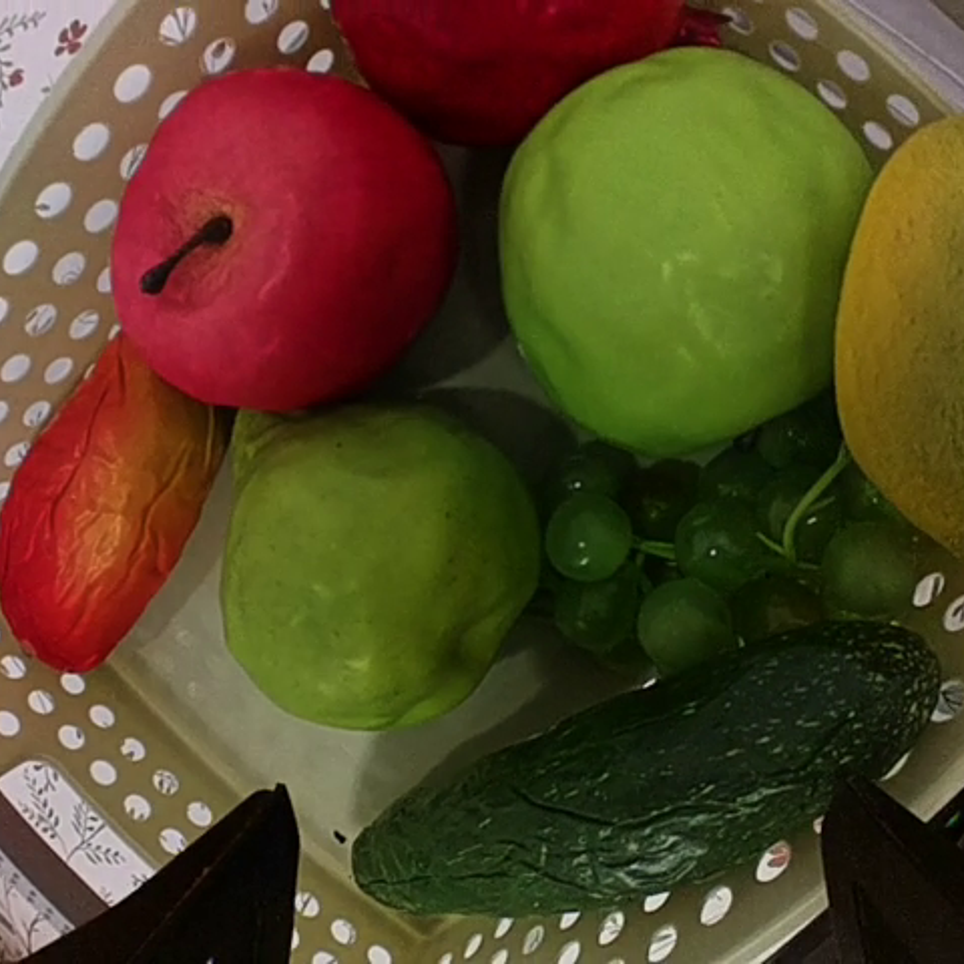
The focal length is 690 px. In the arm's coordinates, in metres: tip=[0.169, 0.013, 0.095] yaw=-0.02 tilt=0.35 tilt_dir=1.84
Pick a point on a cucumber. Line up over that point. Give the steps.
Cucumber: pixel (661, 788)
Going straight down, the gripper lands at: (571, 757)
Error right in the image ≈ 0.015 m
Error up in the image ≈ -0.001 m
Image right, in the arm's axes = (cos(yaw), sin(yaw)) = (cos(-0.02), sin(-0.02)) = (1.000, -0.020)
Image up, in the arm's axes = (-sin(yaw), cos(yaw)) = (0.020, 1.000)
Move = error right × image right + error up × image up = 0.015 × (1.000, -0.020) + (-0.001) × (0.020, 1.000) = (0.015, -0.001) m
Goal = tip + move = (0.169, 0.013) + (0.015, -0.001) = (0.184, 0.012) m
Length of the move = √(0.015² + (-0.001)²) = 0.015 m
Lined up to begin with (within 0.02 m)? 0.015 < 0.02, so yes
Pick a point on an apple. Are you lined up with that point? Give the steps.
Apple: pixel (288, 242)
Going straight down, the gripper lands at: (571, 757)
Error right in the image ≈ -0.047 m
Error up in the image ≈ 0.092 m
Image right, in the arm's axes = (cos(yaw), sin(yaw)) = (cos(-0.02), sin(-0.02)) = (1.000, -0.020)
Image up, in the arm's axes = (-sin(yaw), cos(yaw)) = (0.020, 1.000)
Move = error right × image right + error up × image up = -0.047 × (1.000, -0.020) + 0.092 × (0.020, 1.000) = (-0.045, 0.093) m
Goal = tip + move = (0.169, 0.013) + (-0.045, 0.093) = (0.124, 0.106) m
Length of the move = √((-0.045)² + 0.093²) = 0.103 m
Lined up (within 0.02 m)? 0.103 ≥ 0.02, so no
